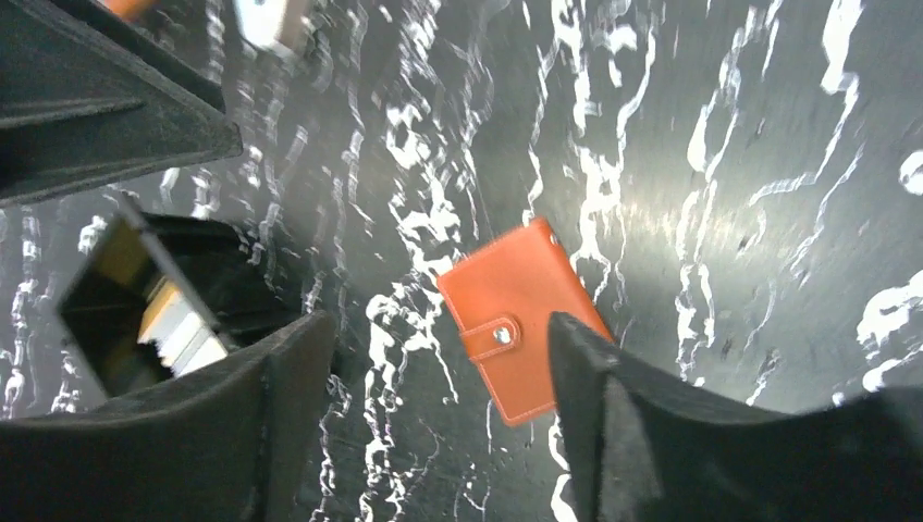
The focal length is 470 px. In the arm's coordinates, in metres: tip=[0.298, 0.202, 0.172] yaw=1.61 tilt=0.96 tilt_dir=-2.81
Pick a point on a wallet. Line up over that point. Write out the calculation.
Wallet: at (527, 322)
Going straight down, the gripper lands at: (534, 301)
Gap right in the image ~ -0.005 m
Gap up in the image ~ -0.013 m
Image right, in the arm's axes = (cos(yaw), sin(yaw)) = (cos(1.61), sin(1.61)) = (-0.039, 0.999)
Image up, in the arm's axes = (-sin(yaw), cos(yaw)) = (-0.999, -0.039)
Move = gap right * image right + gap up * image up = -0.005 * (-0.039, 0.999) + (-0.013) * (-0.999, -0.039) = (0.013, -0.004) m
Goal = tip + move = (0.298, 0.202) + (0.013, -0.004) = (0.311, 0.198) m
Distance to move = sqrt(0.013**2 + (-0.004)**2) = 0.014 m
Lined up before moving (within 0.02 m)? 0.014 < 0.02, so yes
